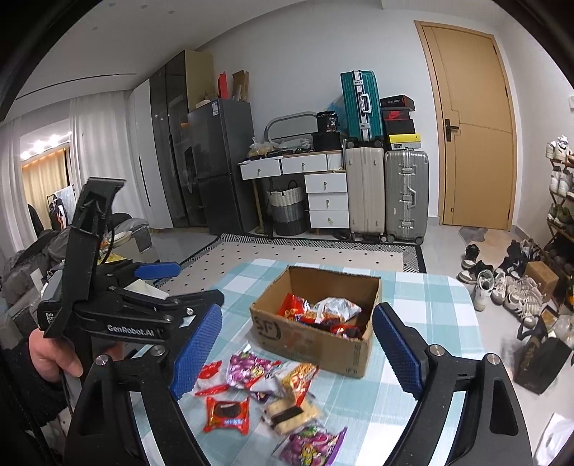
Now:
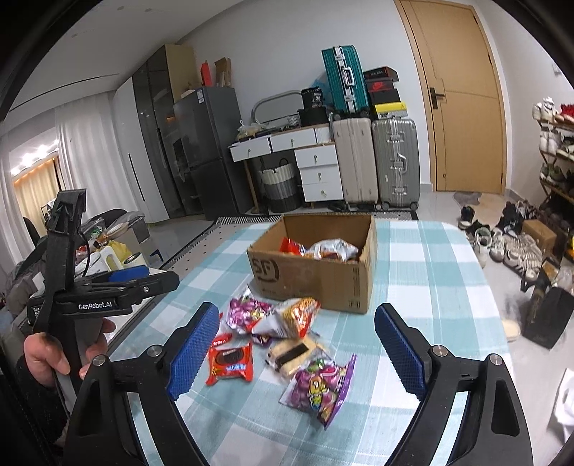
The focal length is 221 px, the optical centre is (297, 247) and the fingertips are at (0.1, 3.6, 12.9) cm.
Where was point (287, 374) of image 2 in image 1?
[281, 432]
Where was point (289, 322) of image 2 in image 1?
[287, 389]
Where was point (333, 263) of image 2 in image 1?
[335, 337]
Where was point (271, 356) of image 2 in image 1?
[267, 413]
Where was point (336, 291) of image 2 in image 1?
[335, 358]
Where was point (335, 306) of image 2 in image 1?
[333, 369]
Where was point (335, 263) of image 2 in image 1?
[337, 338]
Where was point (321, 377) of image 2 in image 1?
[313, 445]
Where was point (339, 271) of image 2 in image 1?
[340, 344]
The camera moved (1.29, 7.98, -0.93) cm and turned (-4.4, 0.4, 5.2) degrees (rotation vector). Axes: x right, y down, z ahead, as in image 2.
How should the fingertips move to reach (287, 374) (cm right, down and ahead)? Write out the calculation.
Match in image 1: (281, 432)
Lens distortion: too large to triangulate
Depth ≈ 26.9 cm
Right of the camera ≈ -1.4 cm
Down from the camera ≈ 17.6 cm
From the fingertips = (right, down, depth) - fingertips = (-1.4, 17.6, 26.9) - (0.1, 3.6, 12.9) = (-1.5, 14.0, 14.0) cm
Between the fingers? no
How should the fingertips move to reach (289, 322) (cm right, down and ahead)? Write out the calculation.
Match in image 1: (287, 389)
Lens distortion: too large to triangulate
Depth ≈ 29.8 cm
Right of the camera ≈ -1.0 cm
Down from the camera ≈ 10.5 cm
From the fingertips = (right, down, depth) - fingertips = (-1.0, 10.5, 29.8) - (0.1, 3.6, 12.9) = (-1.1, 6.9, 16.9) cm
Between the fingers? no
